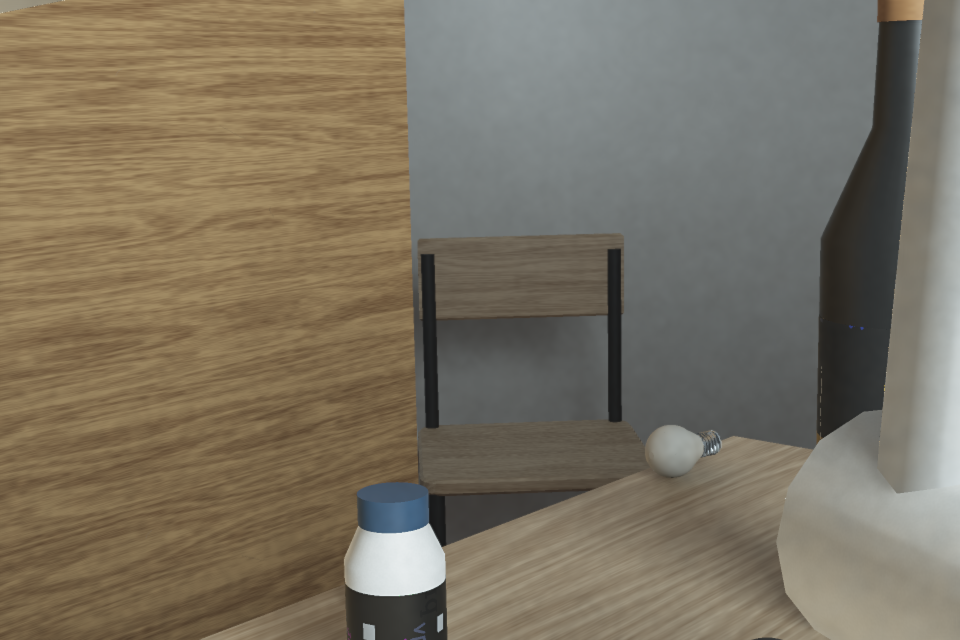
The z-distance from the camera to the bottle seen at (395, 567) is 56.8 cm.
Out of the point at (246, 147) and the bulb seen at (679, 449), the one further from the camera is the point at (246, 147).
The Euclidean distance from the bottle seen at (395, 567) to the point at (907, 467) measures 24.1 cm.
